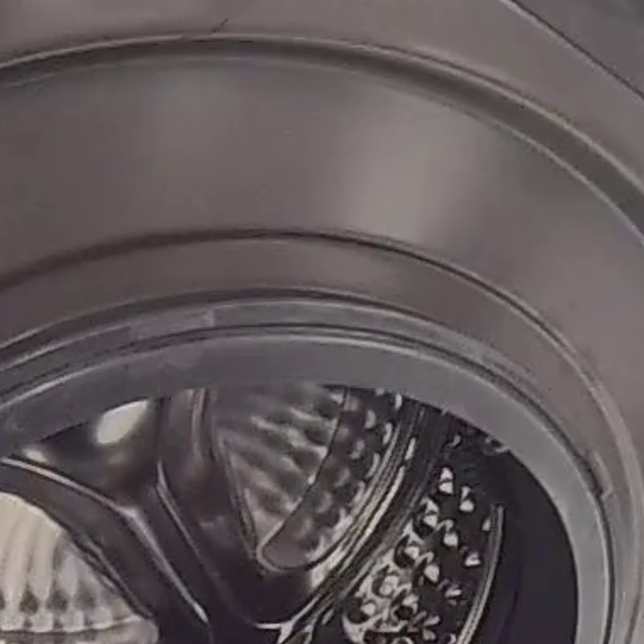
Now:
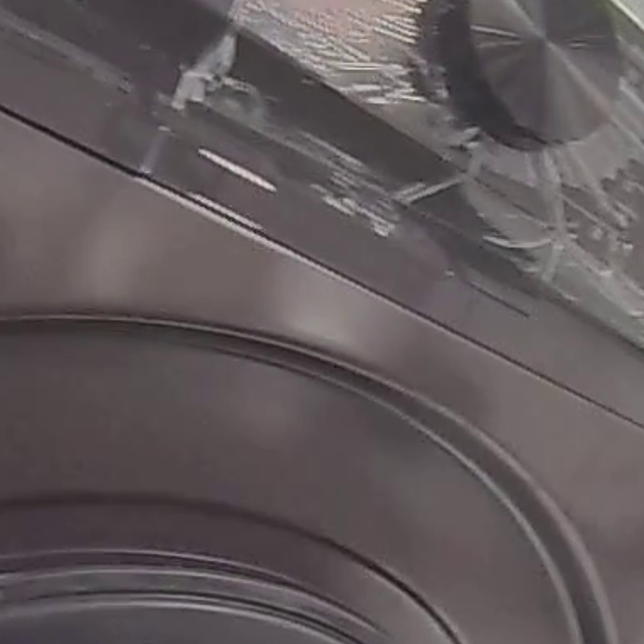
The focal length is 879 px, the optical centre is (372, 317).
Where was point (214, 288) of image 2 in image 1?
[434, 29]
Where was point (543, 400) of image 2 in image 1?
out of view
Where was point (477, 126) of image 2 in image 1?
out of view
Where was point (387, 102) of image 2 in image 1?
out of view
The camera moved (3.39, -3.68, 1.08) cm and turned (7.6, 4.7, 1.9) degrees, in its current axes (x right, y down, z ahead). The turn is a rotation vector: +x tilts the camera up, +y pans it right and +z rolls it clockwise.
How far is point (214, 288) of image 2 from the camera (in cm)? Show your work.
Match in image 1: (434, 29)
Lens distortion: too large to triangulate
Depth: about 21.3 cm
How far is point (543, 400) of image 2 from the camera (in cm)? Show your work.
Match in image 1: out of view, so can't triangulate
Depth: about 27.6 cm
